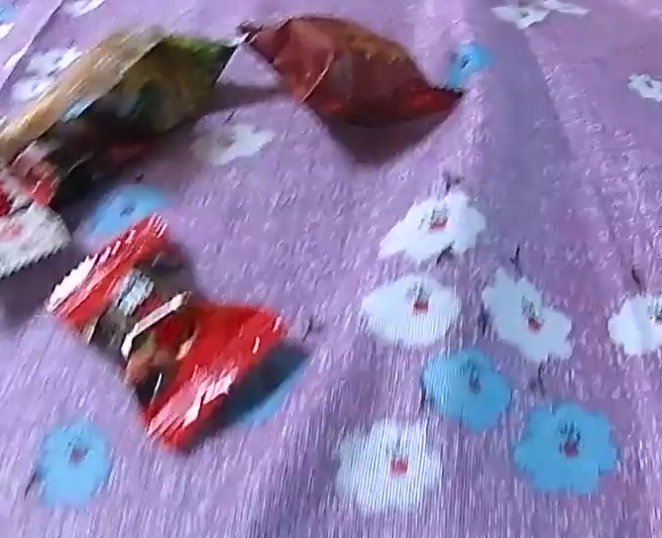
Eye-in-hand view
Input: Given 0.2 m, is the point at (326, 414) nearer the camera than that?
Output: yes
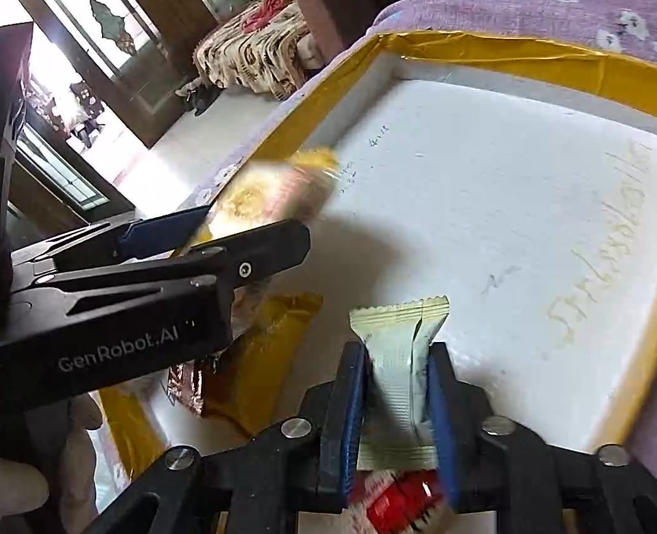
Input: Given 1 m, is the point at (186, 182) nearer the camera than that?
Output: no
